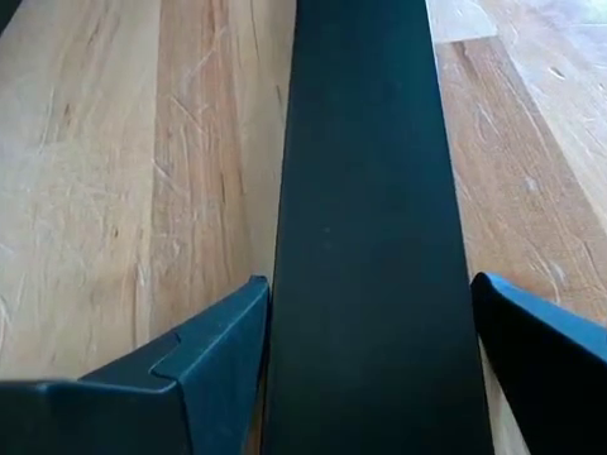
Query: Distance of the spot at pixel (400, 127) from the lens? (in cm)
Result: That's 10.9 cm.
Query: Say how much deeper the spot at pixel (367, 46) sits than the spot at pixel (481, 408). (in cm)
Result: Roughly 4.5 cm.
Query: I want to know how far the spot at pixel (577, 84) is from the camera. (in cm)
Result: I'd estimate 11.9 cm.
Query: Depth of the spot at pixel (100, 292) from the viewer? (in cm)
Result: It's 10.7 cm away.
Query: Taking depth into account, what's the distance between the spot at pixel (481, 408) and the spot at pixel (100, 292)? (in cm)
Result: Around 9.3 cm, point to point.
